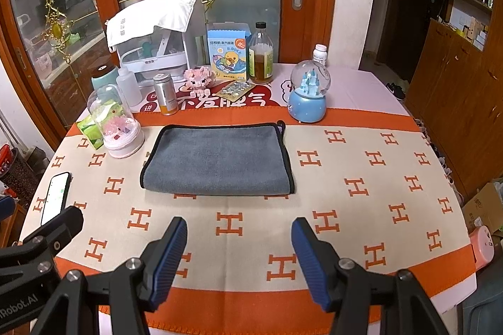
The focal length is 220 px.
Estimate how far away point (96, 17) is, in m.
0.614
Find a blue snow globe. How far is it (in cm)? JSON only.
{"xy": [309, 76], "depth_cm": 46.1}
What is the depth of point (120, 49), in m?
0.567
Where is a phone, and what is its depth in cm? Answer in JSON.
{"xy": [56, 198], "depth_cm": 39.1}
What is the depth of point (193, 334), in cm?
24.5
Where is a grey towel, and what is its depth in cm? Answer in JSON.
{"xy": [229, 159], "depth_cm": 44.4}
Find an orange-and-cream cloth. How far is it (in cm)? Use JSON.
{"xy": [375, 193], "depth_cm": 38.8}
